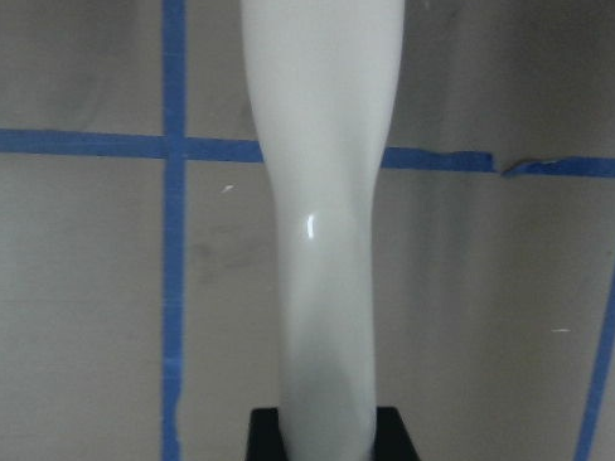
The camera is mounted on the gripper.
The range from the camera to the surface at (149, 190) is 10.1 inches.
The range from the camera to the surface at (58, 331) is 10.5 inches.
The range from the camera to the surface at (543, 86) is 11.2 inches.
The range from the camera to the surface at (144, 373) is 11.0 inches.
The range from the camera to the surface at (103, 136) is 9.7 inches.
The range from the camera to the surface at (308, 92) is 5.1 inches.
